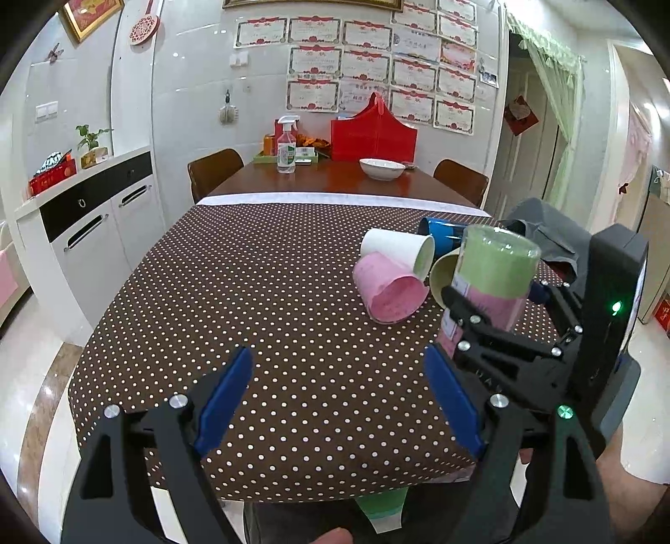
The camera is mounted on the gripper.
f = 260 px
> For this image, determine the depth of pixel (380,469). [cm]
16 cm
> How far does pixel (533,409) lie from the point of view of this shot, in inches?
3 in
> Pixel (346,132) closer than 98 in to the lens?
yep
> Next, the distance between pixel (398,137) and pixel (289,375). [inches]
48 in
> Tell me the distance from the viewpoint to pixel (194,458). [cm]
5 cm
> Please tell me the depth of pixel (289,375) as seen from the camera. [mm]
221 mm
